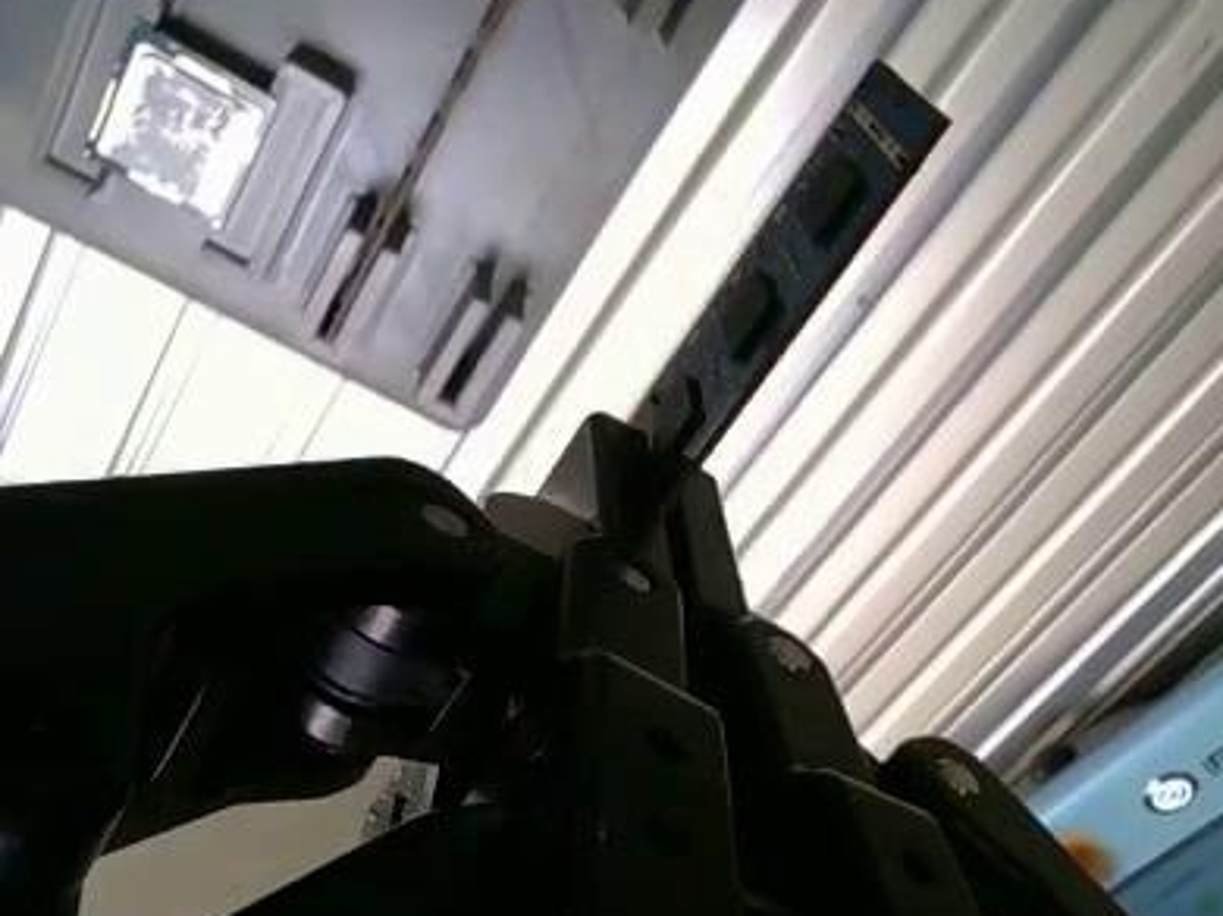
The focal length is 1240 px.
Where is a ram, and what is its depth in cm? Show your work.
Position in the image: (804, 258)
Endpoints: (671, 422), (915, 88)
Size in pixels = sqrt((915 - 671)^2 + (422 - 88)^2) = 414 px
Actual size: about 4.8 cm
Distance from the camera = focal length * actual size / size in pixels = 1240 * 4.8 / 414 = 14.4 cm
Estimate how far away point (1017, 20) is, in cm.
30.7
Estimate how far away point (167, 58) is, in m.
0.30
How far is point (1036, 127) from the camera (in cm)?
32.1
